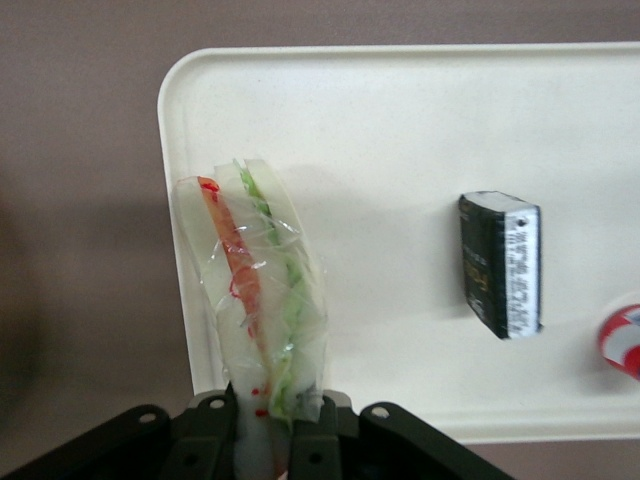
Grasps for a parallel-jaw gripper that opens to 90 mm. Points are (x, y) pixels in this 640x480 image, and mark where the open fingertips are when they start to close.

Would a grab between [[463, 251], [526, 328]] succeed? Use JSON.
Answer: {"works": false, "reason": "finger_hits_object"}

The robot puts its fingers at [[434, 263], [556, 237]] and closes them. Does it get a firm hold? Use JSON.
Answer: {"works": true}

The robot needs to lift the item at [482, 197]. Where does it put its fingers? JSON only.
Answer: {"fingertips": [[443, 276], [545, 242]]}

